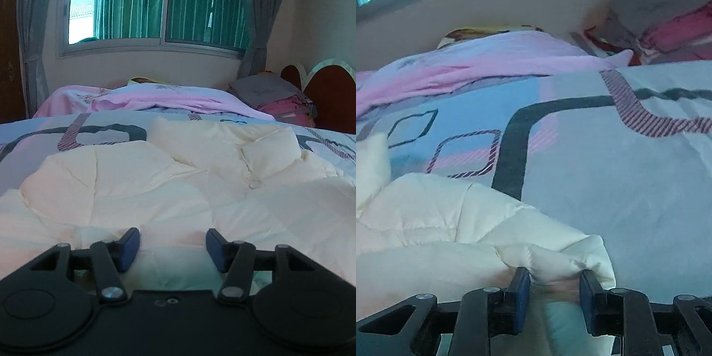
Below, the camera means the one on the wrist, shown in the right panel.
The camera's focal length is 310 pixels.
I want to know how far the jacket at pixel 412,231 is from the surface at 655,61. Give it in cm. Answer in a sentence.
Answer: The real-world distance between the jacket at pixel 412,231 and the surface at 655,61 is approximately 101.1 cm.
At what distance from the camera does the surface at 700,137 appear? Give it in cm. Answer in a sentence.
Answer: The z-distance from the camera to the surface at 700,137 is 23.0 cm.
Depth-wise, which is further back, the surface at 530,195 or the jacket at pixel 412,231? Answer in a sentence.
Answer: In terms of distance to the camera, between the surface at 530,195 and the jacket at pixel 412,231 the larger belongs to the surface at 530,195.
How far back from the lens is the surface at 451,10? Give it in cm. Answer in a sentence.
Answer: The distance from the camera to the surface at 451,10 is 143.7 cm.
